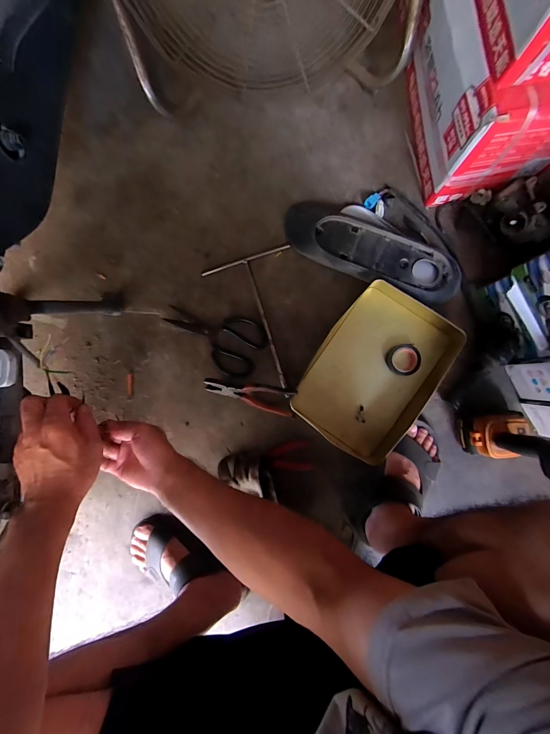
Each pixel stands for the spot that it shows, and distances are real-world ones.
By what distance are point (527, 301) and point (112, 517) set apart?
2.963 ft

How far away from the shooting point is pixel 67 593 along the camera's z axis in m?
0.642

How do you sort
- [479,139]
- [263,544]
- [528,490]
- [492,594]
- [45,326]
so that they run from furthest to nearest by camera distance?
1. [45,326]
2. [528,490]
3. [479,139]
4. [263,544]
5. [492,594]

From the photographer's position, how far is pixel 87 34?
26.79 inches

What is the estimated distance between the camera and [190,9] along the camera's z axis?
452mm

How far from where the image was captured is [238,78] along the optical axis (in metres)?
0.540

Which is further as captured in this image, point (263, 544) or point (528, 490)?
point (528, 490)

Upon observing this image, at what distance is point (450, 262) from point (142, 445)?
0.631m

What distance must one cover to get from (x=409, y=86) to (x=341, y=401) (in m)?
0.679

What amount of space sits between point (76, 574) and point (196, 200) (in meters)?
0.847

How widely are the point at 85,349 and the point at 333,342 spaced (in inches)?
20.95

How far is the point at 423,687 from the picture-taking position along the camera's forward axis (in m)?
0.191

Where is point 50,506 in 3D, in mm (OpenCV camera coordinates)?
(-229, 142, 307)

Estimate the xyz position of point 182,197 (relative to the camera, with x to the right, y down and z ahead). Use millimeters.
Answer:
(-203, -370, 659)

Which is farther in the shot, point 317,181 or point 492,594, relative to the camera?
point 317,181

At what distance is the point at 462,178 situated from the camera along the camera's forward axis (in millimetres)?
551

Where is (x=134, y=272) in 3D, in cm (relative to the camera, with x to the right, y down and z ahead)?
(-30.8, -20.7, 66.0)

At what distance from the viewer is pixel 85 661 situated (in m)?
0.328

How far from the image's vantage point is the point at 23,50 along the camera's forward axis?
40.6cm

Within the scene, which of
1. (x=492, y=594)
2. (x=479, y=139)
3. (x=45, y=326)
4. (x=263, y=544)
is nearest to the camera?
(x=492, y=594)

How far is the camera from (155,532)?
0.606 metres

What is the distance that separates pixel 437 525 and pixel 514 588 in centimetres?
11.1
